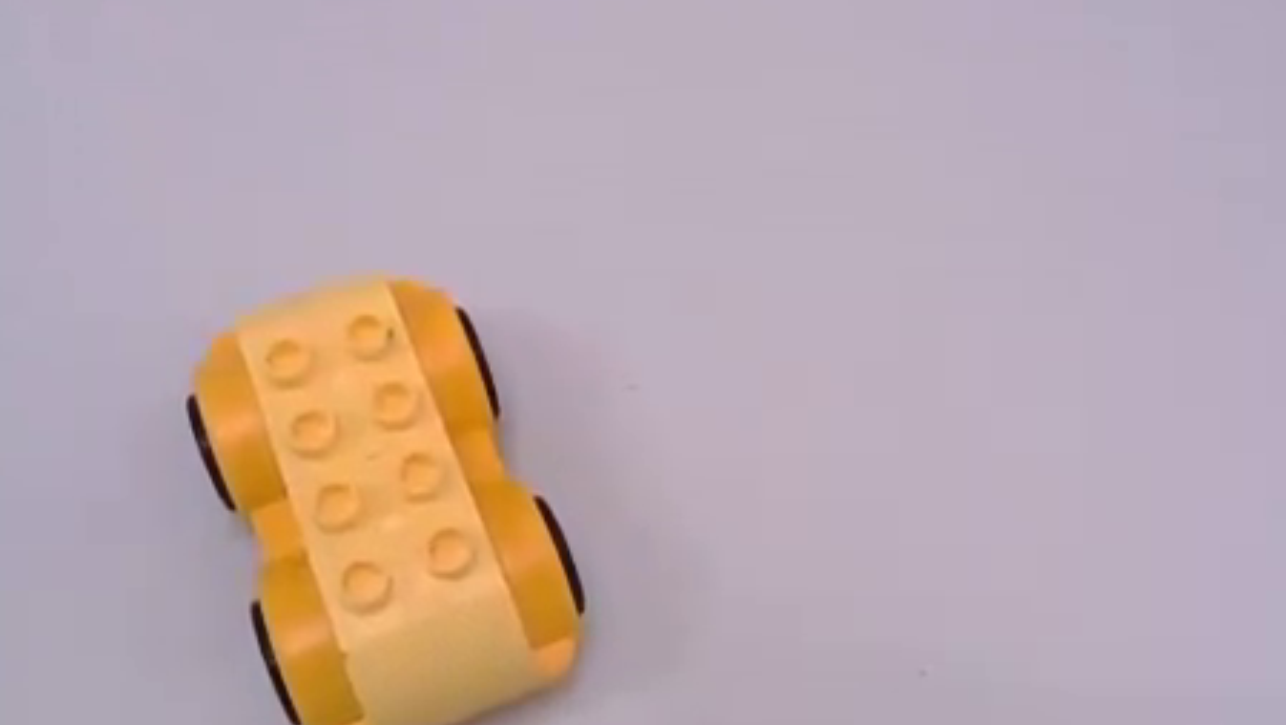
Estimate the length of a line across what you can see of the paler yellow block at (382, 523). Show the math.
True span ≈ 8.9 cm
Opposite edges: (293, 298), (462, 721)
Span in the image = √((462 − 293)² + (721 − 298)²) = 456 px
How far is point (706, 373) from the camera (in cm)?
26.6
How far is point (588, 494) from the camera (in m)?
0.252
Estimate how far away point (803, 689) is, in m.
0.237
